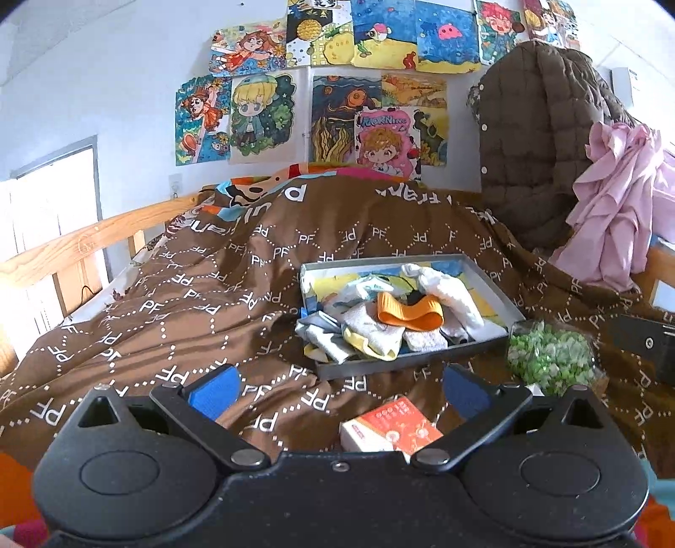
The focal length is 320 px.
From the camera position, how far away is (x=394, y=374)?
0.44 metres

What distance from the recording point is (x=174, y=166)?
113.5cm

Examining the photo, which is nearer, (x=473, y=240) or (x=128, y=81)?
(x=473, y=240)

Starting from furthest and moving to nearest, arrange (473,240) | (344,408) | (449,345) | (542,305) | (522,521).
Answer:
(473,240), (542,305), (449,345), (344,408), (522,521)

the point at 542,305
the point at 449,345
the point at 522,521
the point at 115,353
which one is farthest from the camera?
the point at 542,305

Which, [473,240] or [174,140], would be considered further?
[174,140]

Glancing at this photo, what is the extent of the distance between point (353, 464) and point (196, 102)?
4.624 feet

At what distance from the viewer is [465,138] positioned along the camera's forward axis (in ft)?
3.60

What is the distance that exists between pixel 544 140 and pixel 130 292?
107.0cm

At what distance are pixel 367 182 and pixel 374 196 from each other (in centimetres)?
6.5

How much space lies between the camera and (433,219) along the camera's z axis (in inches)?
28.84

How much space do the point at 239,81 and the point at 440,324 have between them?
118.9 cm

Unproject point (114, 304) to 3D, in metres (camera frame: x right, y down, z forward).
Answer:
(-0.396, 0.023, 0.448)

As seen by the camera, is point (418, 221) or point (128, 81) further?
point (128, 81)

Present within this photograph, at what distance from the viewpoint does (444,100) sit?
1.04 m

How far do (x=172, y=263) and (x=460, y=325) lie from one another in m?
0.57

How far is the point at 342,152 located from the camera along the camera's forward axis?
112.6 cm

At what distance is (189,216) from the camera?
33.81 inches

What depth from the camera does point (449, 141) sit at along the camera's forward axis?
110.4cm

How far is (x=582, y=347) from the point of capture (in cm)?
34.7

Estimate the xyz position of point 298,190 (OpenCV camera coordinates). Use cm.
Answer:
(-11.2, -26.6, 79.6)

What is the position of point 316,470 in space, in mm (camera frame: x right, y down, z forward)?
(-5, 37, 58)

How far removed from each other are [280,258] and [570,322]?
0.58 m
